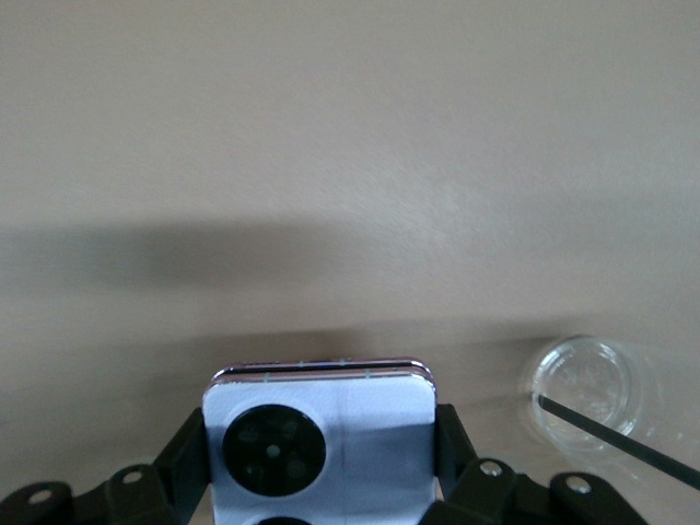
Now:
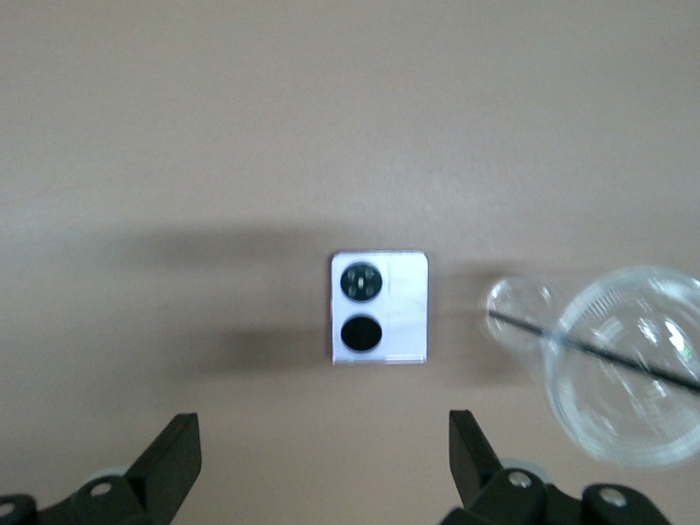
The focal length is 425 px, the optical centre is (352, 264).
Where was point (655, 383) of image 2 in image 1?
out of view
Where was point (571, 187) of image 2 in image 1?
[652, 201]
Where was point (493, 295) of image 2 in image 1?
[543, 371]
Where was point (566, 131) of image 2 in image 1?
[642, 116]
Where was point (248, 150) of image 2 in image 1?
[139, 151]
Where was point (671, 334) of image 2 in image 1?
out of view
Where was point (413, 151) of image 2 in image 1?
[413, 149]
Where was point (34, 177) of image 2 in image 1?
out of view
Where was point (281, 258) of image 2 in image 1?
[201, 330]
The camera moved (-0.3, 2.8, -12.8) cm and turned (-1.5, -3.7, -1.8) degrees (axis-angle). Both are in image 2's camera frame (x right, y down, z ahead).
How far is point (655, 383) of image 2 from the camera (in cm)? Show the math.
In image 1: out of view, so can't triangulate
Depth by eye: about 20.1 cm
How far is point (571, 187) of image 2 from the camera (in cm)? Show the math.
In image 1: (652, 201)
Lens distortion: small
With the camera's turn undone = (652, 201) rotated by (1.5, 3.7, 1.8) degrees = (699, 197)
Shift in x = 699 - 571 = 128 px
Pixels from centre = 699 - 352 = 347 px
Depth = (focal length * move right - pixels from centre * move ahead) / shift = (425 * (-0.3) - 347 * (-12.8)) / 128 = (-127.5 - (-4441.6)) / 128 = 4314.1 / 128 = 33.7 cm
